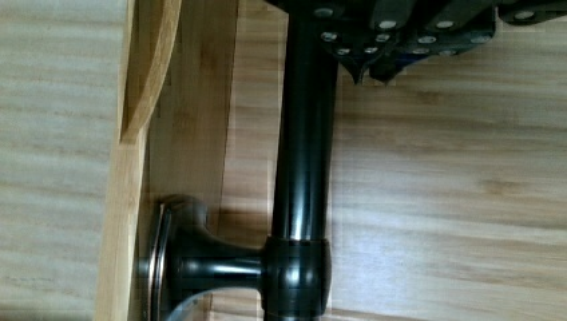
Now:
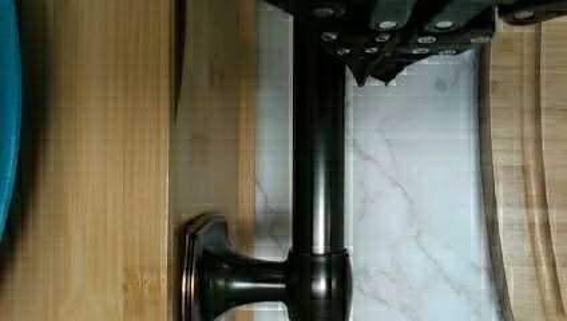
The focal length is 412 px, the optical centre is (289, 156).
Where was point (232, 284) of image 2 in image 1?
moved
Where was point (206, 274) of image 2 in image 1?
moved
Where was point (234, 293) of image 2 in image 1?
moved
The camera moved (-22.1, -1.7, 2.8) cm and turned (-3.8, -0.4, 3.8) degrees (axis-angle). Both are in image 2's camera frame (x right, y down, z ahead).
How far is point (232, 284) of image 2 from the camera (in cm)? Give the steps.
In image 1: it moved, so can't triangulate
Depth ≈ 14.1 cm
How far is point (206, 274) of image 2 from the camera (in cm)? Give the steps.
In image 1: it moved, so can't triangulate
Depth ≈ 14.0 cm
